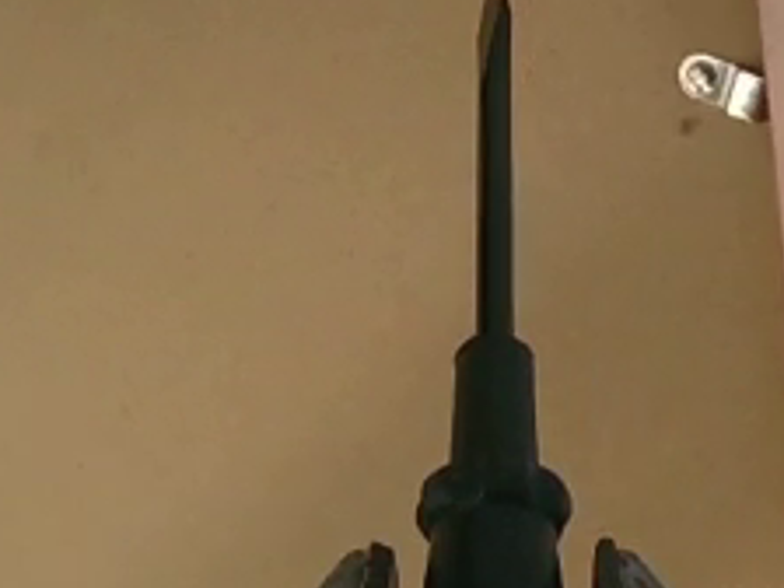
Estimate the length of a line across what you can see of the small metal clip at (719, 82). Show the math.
Real size ~ 1.5 cm
Edge pixels: (680, 65), (763, 102)
Size in the image = sqrt((763 - 680)**2 + (102 - 65)**2) = 91 px
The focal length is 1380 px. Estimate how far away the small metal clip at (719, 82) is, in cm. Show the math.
Distance from the camera = focal length * real size / size in the image = 1380 * 1.5 / 91 = 22.7 cm
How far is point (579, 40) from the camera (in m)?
0.24
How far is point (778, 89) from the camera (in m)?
0.23
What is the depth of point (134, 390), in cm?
30.2
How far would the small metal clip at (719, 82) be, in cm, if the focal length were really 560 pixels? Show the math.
Distance from the camera = focal length * real size / size in the image = 560 * 1.5 / 91 = 9.2 cm
